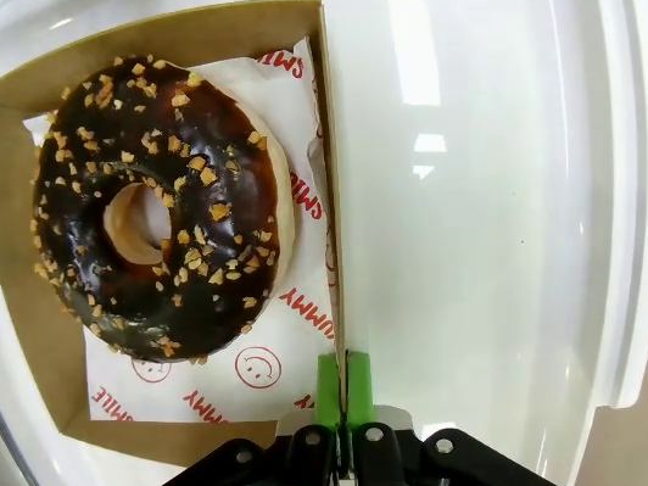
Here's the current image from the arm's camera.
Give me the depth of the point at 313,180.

Approximately 13.4cm.

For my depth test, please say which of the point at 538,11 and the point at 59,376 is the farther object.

The point at 59,376.

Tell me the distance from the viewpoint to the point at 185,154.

Approximately 10.4cm.

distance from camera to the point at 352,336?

Approximately 14.9cm.

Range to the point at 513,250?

Approximately 13.6cm.

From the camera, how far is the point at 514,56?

Approximately 11.8cm.

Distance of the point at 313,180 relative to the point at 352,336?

Approximately 5.5cm.

